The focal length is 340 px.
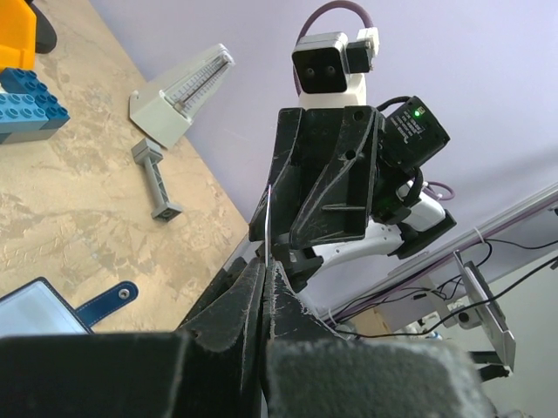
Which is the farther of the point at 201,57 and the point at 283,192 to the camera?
the point at 201,57

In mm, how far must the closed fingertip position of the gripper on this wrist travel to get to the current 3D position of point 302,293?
722

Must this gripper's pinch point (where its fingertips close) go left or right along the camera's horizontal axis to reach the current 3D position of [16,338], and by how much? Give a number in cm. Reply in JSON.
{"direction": "left", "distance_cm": 1.8}

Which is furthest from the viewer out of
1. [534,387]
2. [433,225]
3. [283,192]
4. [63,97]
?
[534,387]

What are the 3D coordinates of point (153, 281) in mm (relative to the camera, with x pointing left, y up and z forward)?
(161, -85, 414)

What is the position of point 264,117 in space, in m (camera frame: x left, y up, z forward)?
(0.045, 0.213, 0.769)

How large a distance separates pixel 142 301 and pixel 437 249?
636 mm

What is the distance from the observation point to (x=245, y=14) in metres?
0.717

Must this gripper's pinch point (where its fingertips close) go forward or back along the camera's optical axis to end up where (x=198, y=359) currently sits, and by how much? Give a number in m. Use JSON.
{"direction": "back", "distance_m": 0.109}

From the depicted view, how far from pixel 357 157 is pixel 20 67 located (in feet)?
1.255

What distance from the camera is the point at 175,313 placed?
417 millimetres

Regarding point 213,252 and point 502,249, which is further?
point 502,249

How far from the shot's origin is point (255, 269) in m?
0.128

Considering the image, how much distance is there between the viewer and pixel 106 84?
0.590 metres

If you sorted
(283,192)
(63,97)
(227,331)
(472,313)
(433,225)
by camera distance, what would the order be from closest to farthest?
(227,331) < (283,192) < (63,97) < (433,225) < (472,313)

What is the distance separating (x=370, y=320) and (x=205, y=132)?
63.1cm

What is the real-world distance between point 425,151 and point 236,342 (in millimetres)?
299

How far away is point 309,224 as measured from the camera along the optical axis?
0.215m

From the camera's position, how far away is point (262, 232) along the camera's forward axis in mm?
220

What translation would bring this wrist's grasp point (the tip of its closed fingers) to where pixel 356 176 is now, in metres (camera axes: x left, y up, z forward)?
(-0.062, 0.051, 0.109)

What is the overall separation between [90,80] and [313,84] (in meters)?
0.443

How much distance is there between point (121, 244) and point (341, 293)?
0.593 metres

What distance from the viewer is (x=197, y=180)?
69.3 cm

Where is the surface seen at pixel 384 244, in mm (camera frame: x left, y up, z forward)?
(-169, -55, 576)

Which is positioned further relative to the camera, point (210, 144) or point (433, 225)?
point (210, 144)

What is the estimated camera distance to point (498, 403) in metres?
2.394

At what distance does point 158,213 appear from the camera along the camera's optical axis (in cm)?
48.4
